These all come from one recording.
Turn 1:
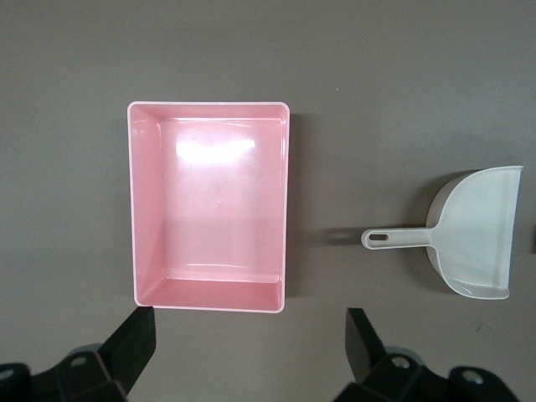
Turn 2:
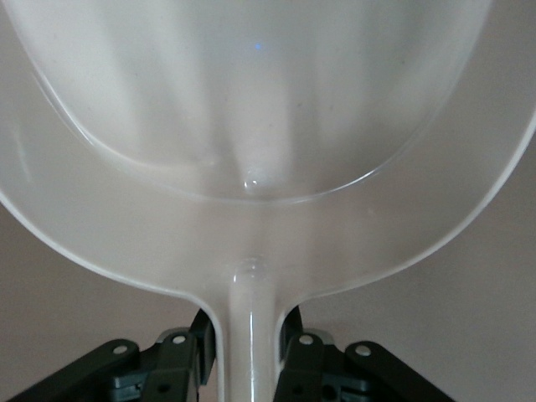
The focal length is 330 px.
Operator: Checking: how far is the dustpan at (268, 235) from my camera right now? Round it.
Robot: about 0.16m
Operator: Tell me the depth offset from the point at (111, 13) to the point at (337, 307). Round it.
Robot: about 0.09m
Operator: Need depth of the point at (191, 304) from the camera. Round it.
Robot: about 0.22m
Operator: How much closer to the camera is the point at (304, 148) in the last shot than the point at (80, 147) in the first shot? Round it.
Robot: 0.42m
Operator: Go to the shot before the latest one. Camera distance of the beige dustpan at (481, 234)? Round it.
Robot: about 0.57m
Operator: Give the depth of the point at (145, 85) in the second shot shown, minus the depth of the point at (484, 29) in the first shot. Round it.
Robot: -0.38m
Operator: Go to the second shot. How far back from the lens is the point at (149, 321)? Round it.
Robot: about 0.23m
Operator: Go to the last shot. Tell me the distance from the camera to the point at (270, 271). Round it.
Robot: about 0.15m
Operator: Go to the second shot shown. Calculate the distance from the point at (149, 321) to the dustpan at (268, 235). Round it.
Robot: about 0.13m
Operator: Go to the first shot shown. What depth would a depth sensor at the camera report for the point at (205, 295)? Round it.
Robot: about 0.56m
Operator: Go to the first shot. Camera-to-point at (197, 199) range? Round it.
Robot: about 0.59m
